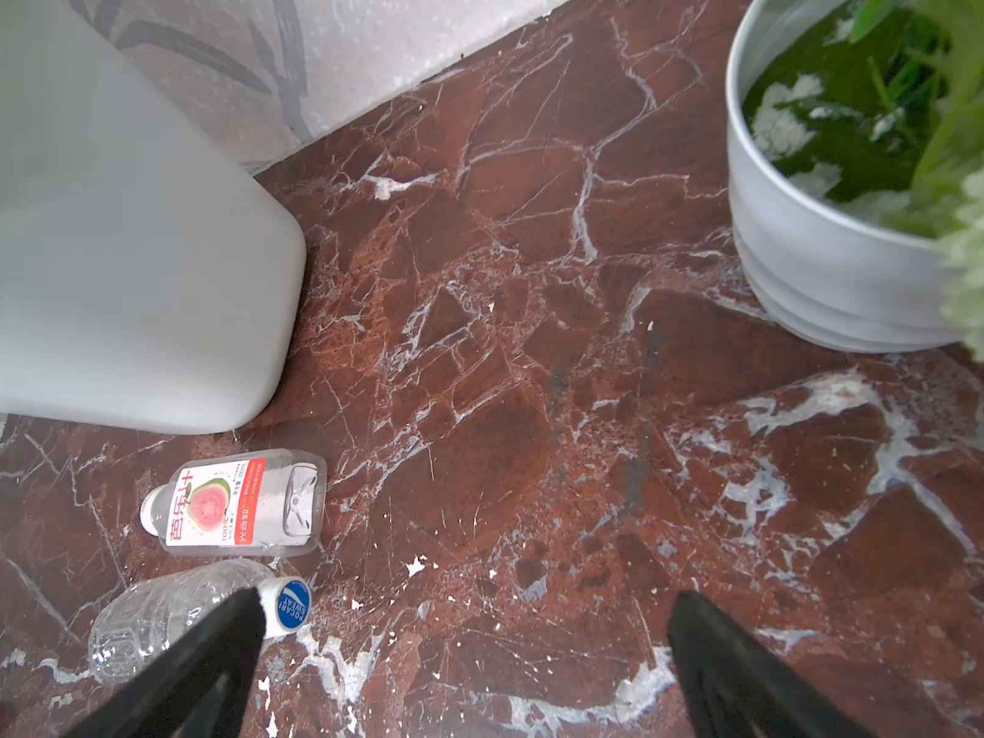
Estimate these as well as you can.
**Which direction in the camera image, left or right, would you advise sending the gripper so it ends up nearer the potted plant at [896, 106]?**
Right.

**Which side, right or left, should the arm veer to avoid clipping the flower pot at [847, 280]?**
Left.

